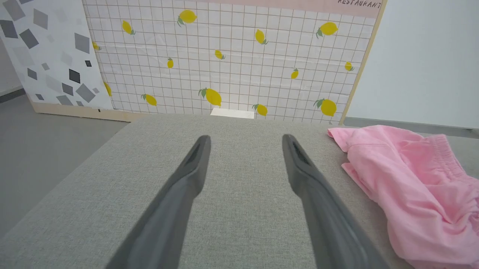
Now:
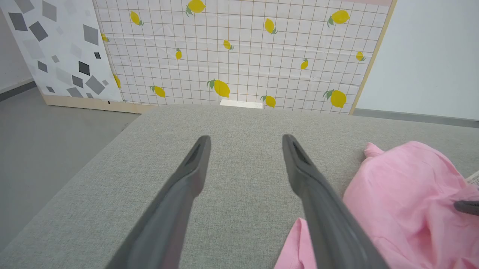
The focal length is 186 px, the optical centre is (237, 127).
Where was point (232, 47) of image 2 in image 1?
[223, 56]
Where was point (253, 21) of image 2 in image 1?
[243, 32]
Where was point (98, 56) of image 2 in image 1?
[89, 65]
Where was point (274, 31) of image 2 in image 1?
[264, 42]
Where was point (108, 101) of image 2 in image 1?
[99, 109]
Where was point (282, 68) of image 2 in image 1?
[273, 78]
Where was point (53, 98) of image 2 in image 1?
[42, 106]
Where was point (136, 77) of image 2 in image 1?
[127, 85]
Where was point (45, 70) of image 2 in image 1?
[35, 77]
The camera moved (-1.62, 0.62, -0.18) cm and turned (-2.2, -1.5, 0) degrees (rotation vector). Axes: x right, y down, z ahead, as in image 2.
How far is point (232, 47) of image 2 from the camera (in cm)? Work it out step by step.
In image 1: (223, 56)
Lens distortion: small
Corrected for the turn = (223, 56) rotated by (2.2, 1.5, 0) degrees = (228, 48)
Disparity in x = 228 − 232 = -4 px, too small to triangulate
Depth by eye ≈ 75.6 cm
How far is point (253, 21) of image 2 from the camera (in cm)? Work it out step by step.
In image 1: (243, 32)
Lens distortion: small
Corrected for the turn = (243, 32) rotated by (2.2, 1.5, 0) degrees = (248, 23)
Disparity in x = 248 − 253 = -5 px, too small to triangulate
Depth by eye ≈ 69.8 cm
